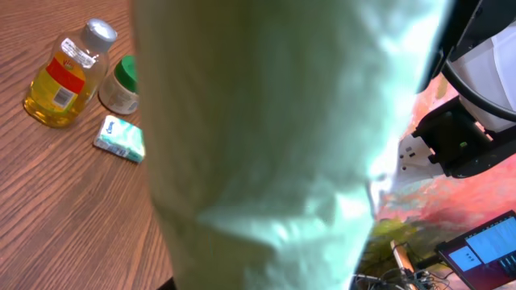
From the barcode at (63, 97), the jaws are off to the right as seen in the photo.
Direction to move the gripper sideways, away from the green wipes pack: right.
